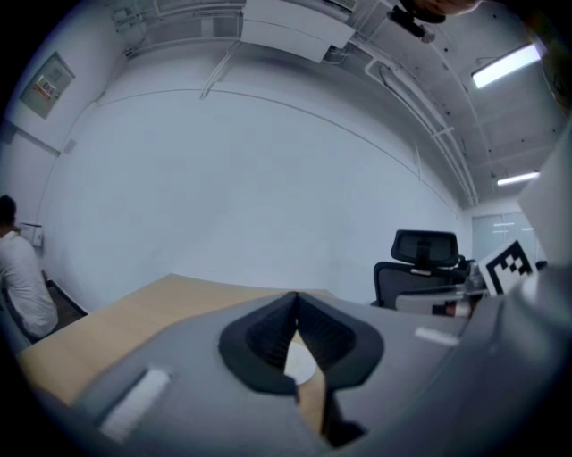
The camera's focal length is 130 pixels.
Pixel (x=404, y=147) appears at a camera distance of 143.7 cm.
Pixel (x=201, y=184) sits 69.1 cm from the camera.
Of pixel (x=352, y=202) and pixel (x=226, y=192), the one sitting further away is pixel (x=352, y=202).
From the lens, pixel (x=321, y=235) is about 89.9 cm away.
Between pixel (x=359, y=215) and pixel (x=206, y=129), the one lying at greater depth is pixel (x=359, y=215).
